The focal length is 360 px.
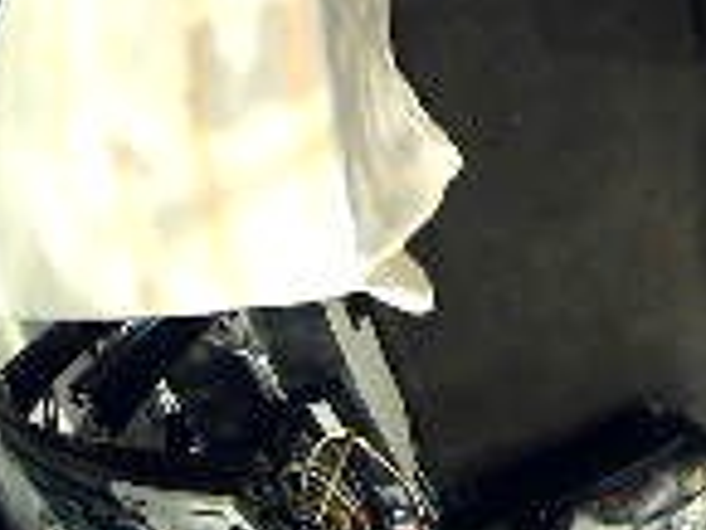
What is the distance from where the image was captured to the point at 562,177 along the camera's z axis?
73.2cm

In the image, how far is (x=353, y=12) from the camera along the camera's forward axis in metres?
0.226

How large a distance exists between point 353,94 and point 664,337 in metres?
1.121

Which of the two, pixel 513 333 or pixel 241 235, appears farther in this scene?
pixel 513 333

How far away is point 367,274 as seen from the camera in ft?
0.722

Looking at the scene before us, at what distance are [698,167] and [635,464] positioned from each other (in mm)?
877

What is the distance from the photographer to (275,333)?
2.068 ft

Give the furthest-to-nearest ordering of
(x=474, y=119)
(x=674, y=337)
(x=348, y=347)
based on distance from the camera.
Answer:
(x=674, y=337)
(x=474, y=119)
(x=348, y=347)

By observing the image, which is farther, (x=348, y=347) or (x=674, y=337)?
(x=674, y=337)

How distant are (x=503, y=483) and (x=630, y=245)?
2.695ft

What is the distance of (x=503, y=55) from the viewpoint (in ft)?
2.217

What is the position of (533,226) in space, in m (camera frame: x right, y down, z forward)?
(0.402, -0.081, 0.781)

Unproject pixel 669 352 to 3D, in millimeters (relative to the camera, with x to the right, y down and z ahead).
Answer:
(895, 340, 844)

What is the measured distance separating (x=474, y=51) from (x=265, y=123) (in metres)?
0.681

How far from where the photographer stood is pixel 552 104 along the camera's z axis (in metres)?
0.684

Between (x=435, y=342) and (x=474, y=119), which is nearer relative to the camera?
(x=474, y=119)

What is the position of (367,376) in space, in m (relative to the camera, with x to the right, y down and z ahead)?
(0.015, 0.203, 0.720)

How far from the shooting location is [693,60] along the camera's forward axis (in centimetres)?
55.3

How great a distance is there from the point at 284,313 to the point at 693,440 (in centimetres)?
103.0

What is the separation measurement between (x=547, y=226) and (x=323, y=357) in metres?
0.558

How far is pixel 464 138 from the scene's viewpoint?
0.749 metres

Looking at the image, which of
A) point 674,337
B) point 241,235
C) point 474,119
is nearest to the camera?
point 241,235

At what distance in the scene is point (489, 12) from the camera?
0.654 metres
